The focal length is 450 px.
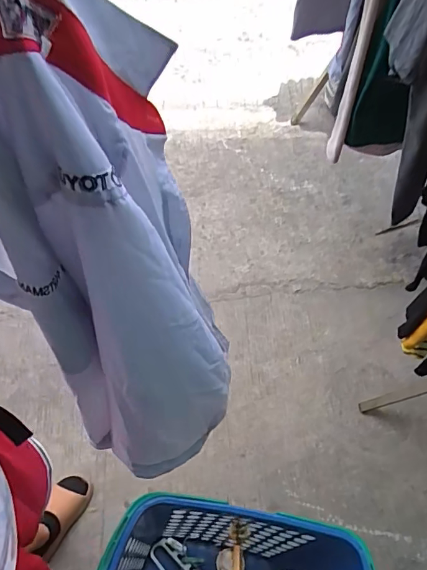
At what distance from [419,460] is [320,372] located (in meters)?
0.36

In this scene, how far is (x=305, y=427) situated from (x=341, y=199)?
2.821 feet

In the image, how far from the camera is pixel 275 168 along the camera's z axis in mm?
1707

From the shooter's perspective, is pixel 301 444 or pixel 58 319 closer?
pixel 58 319

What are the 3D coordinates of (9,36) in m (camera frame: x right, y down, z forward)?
(-0.107, -0.128, 0.254)

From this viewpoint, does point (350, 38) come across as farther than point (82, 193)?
Yes

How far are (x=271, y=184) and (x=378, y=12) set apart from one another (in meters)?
0.79

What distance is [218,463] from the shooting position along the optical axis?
1.14 metres

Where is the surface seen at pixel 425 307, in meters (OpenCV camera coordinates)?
(0.383, 0.044, 0.797)

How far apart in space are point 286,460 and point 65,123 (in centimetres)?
107.0

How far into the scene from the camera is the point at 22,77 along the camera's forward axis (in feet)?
0.89

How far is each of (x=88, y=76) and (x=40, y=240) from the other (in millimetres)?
144

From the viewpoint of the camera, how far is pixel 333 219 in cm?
160.7

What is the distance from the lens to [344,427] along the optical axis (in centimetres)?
120.8

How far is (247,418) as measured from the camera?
47.81 inches

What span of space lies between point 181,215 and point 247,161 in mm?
1261

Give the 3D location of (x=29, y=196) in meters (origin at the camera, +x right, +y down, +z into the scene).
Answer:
(-0.143, -0.067, 0.364)

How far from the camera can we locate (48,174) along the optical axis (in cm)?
34.3

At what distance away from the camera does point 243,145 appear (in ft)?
5.77

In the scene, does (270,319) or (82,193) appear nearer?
(82,193)

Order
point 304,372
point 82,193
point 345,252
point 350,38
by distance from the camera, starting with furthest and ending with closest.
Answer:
point 345,252
point 304,372
point 350,38
point 82,193

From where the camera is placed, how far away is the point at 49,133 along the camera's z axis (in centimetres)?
30.9

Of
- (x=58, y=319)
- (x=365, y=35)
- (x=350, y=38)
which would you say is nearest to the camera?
(x=58, y=319)
